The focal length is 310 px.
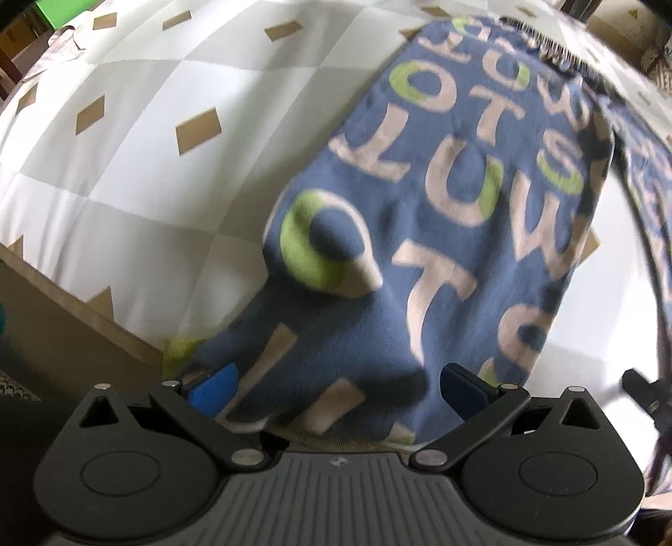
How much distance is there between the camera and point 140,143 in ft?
0.755

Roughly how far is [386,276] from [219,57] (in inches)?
12.11

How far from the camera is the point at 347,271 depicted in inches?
5.80

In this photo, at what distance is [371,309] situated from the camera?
0.139 metres

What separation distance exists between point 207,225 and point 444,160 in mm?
172

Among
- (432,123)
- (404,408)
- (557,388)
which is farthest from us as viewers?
(432,123)

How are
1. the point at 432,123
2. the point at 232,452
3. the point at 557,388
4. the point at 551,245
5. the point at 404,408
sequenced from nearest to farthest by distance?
1. the point at 232,452
2. the point at 404,408
3. the point at 557,388
4. the point at 551,245
5. the point at 432,123

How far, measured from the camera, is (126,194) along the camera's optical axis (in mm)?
217

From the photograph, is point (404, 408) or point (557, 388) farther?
point (557, 388)

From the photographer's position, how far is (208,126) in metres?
0.235

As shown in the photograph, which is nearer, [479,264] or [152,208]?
[479,264]

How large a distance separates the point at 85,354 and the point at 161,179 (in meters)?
0.156

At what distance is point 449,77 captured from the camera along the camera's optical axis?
222 millimetres

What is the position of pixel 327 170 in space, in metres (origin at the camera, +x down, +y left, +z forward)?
(-0.076, 0.007, 0.190)

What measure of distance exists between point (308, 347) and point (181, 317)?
9.8cm

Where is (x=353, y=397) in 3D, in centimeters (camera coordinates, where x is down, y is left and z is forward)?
(4.9, -0.7, 13.8)

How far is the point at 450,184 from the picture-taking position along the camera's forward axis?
19.3cm

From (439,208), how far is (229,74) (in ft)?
0.830

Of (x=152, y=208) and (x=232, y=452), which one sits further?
(x=152, y=208)

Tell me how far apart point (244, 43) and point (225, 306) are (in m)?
0.310

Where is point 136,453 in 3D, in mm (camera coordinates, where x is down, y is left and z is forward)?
(37, 45, 52)

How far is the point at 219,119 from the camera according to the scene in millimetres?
237

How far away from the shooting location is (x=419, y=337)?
0.540 ft
